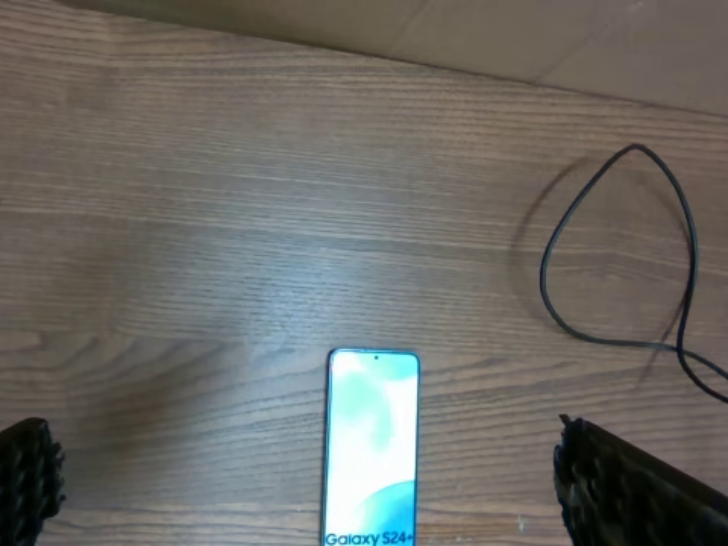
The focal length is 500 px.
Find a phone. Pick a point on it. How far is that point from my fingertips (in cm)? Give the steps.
Where the fingertips would meet: pixel (289, 448), depth ~ 9.5 cm
Phone: pixel (375, 376), depth ~ 39.2 cm
Forward = object depth - fingertip depth = 39.2 - 9.5 = 29.7 cm
Right of the fingertips ~ 6.5 cm
Down from the fingertips ~ 4.8 cm
Total distance = sqrt(forward**2 + right**2 + down**2) = sqrt(29.7**2 + 6.5**2 + 4.8**2) = 30.8 cm
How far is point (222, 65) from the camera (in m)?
0.403
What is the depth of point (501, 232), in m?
0.437
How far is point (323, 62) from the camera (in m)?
0.421
